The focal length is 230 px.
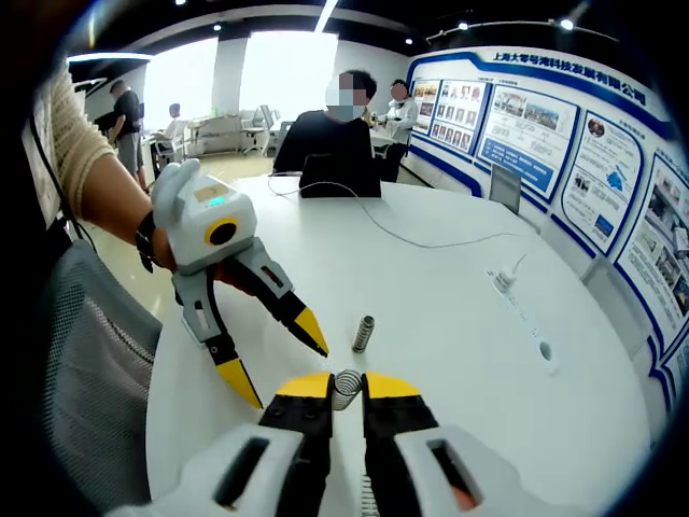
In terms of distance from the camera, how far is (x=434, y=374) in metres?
0.241

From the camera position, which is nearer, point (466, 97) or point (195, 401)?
point (195, 401)

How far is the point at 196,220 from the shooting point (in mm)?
124

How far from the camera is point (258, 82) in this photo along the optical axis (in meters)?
2.797

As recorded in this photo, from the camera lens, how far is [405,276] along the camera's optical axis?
14.81 inches

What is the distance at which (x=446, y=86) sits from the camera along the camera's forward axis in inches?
93.30

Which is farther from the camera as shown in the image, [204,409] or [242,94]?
[242,94]

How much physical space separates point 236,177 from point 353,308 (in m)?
3.055

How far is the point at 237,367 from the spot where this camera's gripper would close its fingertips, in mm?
94

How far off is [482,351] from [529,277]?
0.338 metres

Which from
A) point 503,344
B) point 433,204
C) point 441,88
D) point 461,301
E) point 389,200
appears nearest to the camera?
point 503,344

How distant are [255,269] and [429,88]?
13.709 ft

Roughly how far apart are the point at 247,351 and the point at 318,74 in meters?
4.492

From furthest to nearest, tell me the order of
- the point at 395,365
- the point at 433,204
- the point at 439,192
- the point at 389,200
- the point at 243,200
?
the point at 439,192 → the point at 433,204 → the point at 389,200 → the point at 395,365 → the point at 243,200

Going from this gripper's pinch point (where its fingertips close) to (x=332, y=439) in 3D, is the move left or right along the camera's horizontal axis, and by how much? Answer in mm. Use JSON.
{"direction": "left", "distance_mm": 20}

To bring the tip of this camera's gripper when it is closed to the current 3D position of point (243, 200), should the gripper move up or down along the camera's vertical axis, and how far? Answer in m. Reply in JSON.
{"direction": "up", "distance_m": 0.110}

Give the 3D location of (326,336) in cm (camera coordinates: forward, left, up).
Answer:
(26.5, 2.6, -8.5)

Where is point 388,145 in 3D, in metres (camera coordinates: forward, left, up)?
(2.027, -0.397, 1.207)

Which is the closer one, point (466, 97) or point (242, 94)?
point (466, 97)

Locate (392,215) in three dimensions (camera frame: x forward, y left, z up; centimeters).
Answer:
(54.8, -10.9, 12.5)

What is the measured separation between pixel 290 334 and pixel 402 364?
0.139 meters

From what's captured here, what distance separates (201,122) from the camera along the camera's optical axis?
2925 millimetres

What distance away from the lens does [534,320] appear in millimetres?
332

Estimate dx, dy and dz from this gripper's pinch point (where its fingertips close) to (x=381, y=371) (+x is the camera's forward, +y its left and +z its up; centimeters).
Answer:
(11.1, -3.4, -5.8)

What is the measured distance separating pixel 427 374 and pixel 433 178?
11.414 ft

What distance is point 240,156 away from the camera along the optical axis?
3451mm

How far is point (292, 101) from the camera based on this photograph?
3.216 meters
